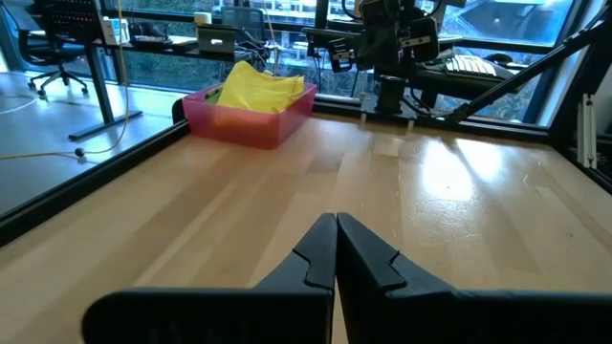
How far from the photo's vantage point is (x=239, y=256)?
1.017ft

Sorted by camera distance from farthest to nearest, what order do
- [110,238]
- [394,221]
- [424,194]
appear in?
[424,194], [394,221], [110,238]

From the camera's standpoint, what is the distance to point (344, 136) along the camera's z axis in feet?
2.04

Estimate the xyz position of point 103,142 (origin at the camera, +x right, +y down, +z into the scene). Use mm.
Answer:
(-1742, -272, 2604)

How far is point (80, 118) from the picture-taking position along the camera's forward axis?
3.01 meters

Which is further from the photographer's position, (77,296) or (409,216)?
(409,216)

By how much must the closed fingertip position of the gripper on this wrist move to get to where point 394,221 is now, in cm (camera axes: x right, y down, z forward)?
(9.5, 3.8, 27.2)

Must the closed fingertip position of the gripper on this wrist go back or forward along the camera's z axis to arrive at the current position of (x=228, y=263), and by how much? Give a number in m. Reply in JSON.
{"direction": "forward", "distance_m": 0.191}

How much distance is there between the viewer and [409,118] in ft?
2.27

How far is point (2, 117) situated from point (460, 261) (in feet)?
13.30

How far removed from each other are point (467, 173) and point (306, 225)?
31.4 centimetres

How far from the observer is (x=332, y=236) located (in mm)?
84

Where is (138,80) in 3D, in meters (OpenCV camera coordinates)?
(-2.135, -1.177, 3.839)

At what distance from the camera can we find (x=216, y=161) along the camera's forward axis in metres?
0.48

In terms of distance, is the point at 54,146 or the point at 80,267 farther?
the point at 54,146

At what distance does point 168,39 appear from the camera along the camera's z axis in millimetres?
2082

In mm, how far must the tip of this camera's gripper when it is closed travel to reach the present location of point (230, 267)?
217

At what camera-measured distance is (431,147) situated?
1.973 ft

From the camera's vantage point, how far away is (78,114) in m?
3.14

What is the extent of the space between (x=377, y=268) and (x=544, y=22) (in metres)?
3.92

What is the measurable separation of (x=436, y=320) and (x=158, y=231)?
34.7 centimetres

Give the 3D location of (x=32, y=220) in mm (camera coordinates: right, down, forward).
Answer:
(-290, 48, 320)

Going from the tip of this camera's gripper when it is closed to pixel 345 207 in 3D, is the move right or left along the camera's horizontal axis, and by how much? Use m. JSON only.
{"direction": "right", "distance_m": 0.037}

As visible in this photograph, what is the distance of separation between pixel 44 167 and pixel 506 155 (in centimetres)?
273.3

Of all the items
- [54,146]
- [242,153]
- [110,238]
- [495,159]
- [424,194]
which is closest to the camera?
[110,238]

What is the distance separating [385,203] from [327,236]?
13.67 inches

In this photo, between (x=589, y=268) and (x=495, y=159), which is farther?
(x=495, y=159)
